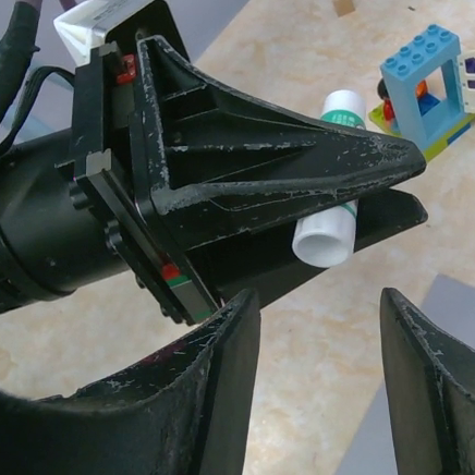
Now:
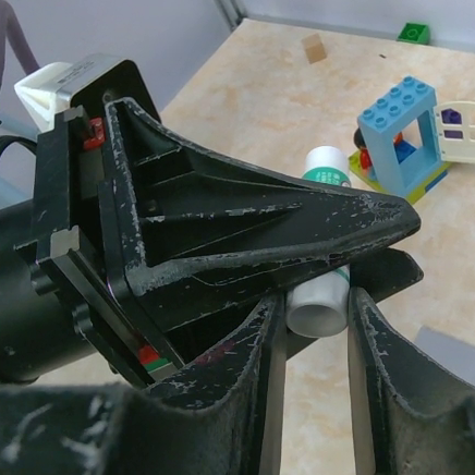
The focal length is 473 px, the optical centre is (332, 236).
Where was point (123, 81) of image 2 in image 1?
[155, 20]
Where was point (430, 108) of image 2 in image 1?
[454, 57]
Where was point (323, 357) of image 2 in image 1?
[340, 302]
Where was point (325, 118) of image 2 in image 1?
[351, 71]
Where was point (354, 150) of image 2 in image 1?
[379, 103]
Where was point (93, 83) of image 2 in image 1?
[126, 20]
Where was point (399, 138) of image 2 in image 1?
[423, 90]
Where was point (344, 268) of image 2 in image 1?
moved
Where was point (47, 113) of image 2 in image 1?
[83, 48]
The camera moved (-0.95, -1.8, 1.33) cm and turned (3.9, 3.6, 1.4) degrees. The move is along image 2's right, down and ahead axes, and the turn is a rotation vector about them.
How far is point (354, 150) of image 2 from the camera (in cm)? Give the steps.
Same point in image 1: (379, 103)
Lens distortion: small
Without the rotation = (379, 103) rotated by (-3.9, -3.6, -1.4) degrees = (346, 137)
Parallax in y = 137 - 150 = -13 px
Pixels from centre = 137 - 236 = -99 px
Depth = (focal length * move down - pixels from centre * move ahead) / parallax = (473 * (-1.8) - (-99) * 1.33) / (-13) = (-851.4 - (-131.67)) / (-13) = -719.73 / (-13) = 55.4 cm
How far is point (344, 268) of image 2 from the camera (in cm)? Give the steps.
Same point in image 1: it moved, so can't triangulate
Depth ~ 14.8 cm
